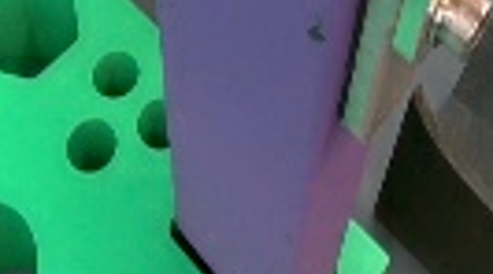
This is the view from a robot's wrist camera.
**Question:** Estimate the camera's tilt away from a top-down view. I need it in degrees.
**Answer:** 35

